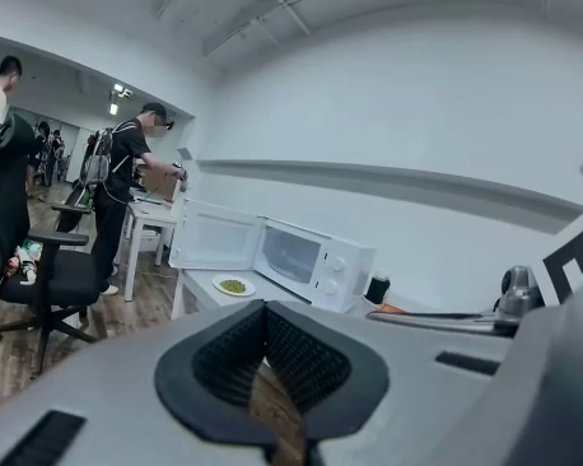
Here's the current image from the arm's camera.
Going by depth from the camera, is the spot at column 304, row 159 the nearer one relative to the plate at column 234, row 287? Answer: no
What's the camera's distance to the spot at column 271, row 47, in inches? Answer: I'd estimate 71.9 in.
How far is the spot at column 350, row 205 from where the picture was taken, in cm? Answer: Roughly 140.1 cm from the viewpoint.
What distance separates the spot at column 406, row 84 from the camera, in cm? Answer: Somewhere near 102.5 cm.
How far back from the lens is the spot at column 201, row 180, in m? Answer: I'd estimate 2.594 m.
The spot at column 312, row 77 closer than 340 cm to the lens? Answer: yes
